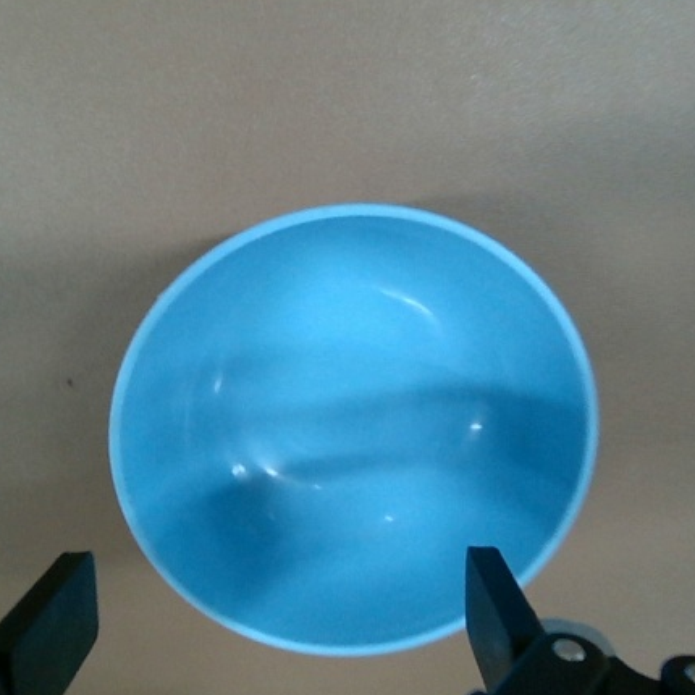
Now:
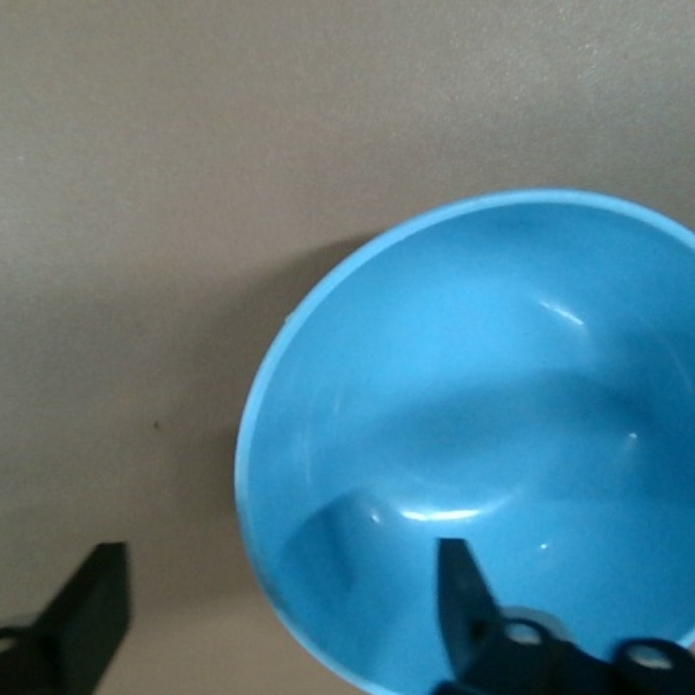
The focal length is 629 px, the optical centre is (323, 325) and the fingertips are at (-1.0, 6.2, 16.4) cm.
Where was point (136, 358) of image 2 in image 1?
[54, 320]
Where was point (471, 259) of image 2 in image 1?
[342, 256]
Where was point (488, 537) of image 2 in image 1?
[343, 506]
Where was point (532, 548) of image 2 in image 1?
[379, 519]
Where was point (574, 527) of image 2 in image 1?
[419, 503]
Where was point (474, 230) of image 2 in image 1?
[342, 232]
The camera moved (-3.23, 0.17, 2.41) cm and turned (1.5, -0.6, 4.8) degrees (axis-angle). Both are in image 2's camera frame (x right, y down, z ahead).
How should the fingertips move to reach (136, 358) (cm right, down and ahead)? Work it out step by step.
Match in image 1: (54, 320)
Lens distortion: small
Corrected for the turn = (54, 320) rotated by (-1.5, 0.6, -4.8) degrees = (63, 359)
Parallax in x = 63 − 136 = -73 px
Pixels from centre = 63 − 323 = -260 px
Depth = (focal length × move right − pixels from centre × move ahead) ÷ parallax = (629 × (-3.23) − (-260) × 2.41) ÷ (-73) = (-2031.67 − (-626.6)) ÷ (-73) = -1405.07 ÷ (-73) = 19.2 cm
Right of the camera = (x − centre x) × depth ÷ focal length = (136 − 323) × 19.2 ÷ 629 = -5.7 cm
Down from the camera = (y − centre y) × depth ÷ focal length = (358 − 325) × 19.2 ÷ 629 = 1.0 cm
Offset = (right, down, depth) − fingertips = (-5.7, 1.0, 19.2) − (-1.0, 6.2, 16.4) = (-4.7, -5.2, 2.8) cm
Between the fingers? no
